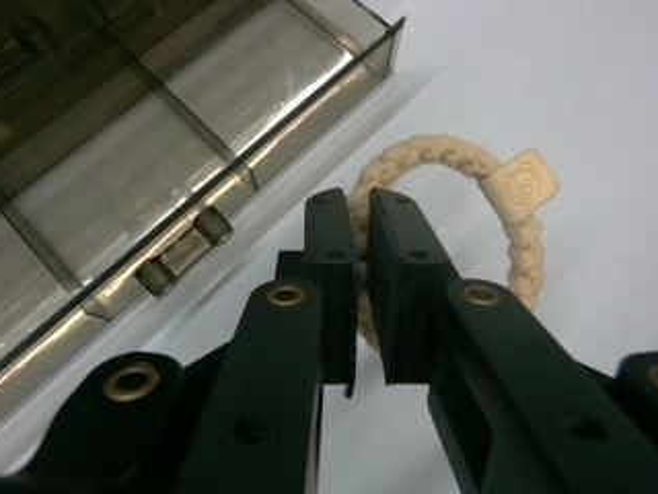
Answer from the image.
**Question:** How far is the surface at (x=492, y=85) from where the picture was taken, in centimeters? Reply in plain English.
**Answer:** Looking through the camera, the surface at (x=492, y=85) is about 19 cm away.

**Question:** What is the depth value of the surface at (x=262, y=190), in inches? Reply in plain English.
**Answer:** The surface at (x=262, y=190) sits 7 in from the camera.

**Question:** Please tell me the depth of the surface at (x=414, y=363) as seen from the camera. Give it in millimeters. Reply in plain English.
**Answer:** The surface at (x=414, y=363) lies at roughly 83 mm from the camera.

